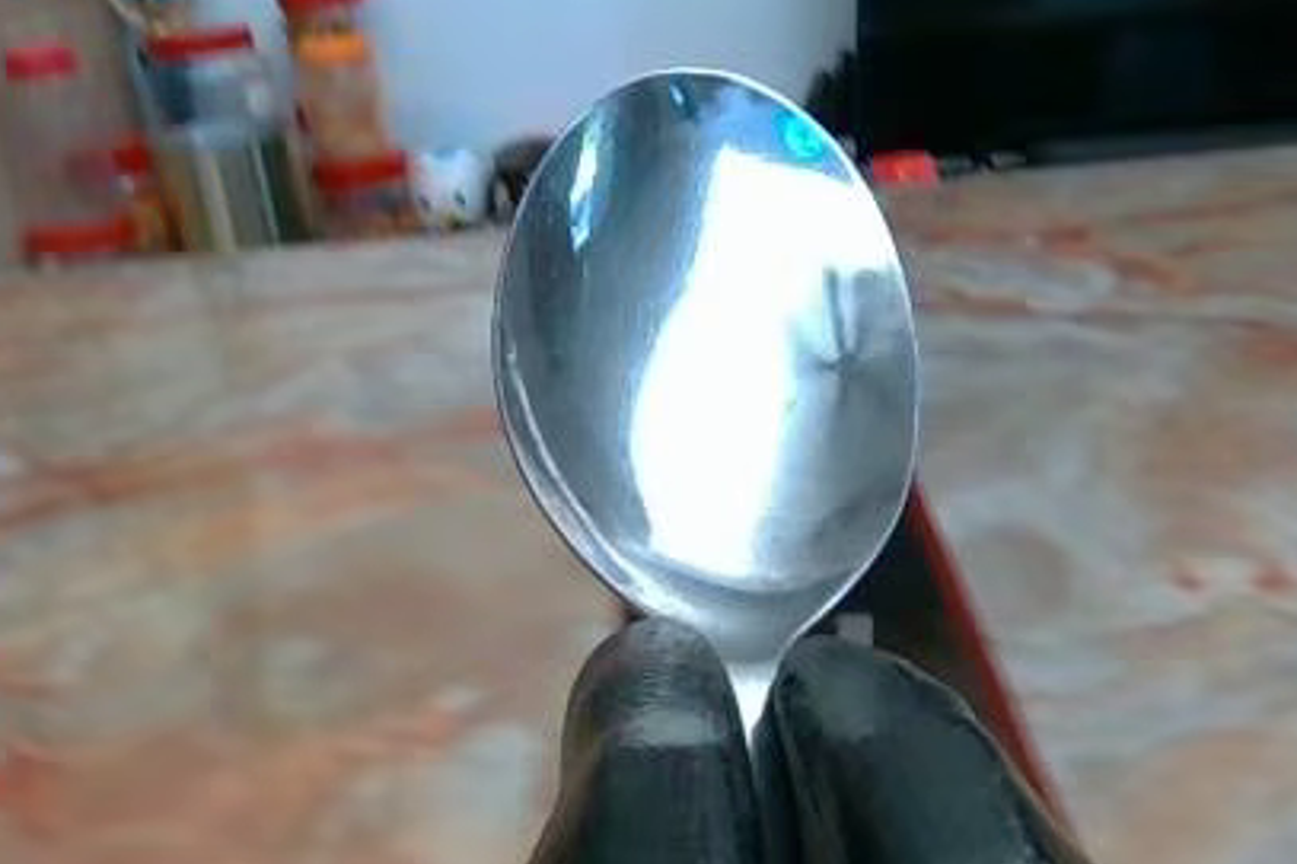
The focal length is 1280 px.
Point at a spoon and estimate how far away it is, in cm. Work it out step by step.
Location: (705, 358)
Edges: (534, 176), (890, 532)
Size in pixels = √((890 - 534)² + (532 - 176)²) = 503 px
Actual size ≈ 4.6 cm
Distance from the camera = focal length · actual size / size in pixels = 1280 · 4.6 / 503 = 11.7 cm
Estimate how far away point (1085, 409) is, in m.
0.47
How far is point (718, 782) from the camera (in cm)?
7.2
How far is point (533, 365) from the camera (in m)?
0.12
